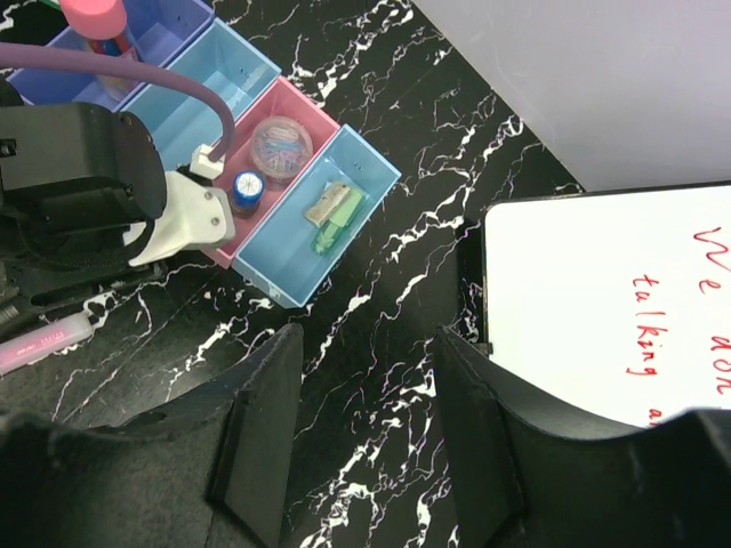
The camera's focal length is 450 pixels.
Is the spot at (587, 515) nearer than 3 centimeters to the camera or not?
nope
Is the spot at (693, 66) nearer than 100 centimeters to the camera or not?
yep
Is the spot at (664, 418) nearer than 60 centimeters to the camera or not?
yep
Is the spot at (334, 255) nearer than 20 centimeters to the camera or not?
nope
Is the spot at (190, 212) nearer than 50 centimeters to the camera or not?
yep
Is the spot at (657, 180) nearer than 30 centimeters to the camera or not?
nope
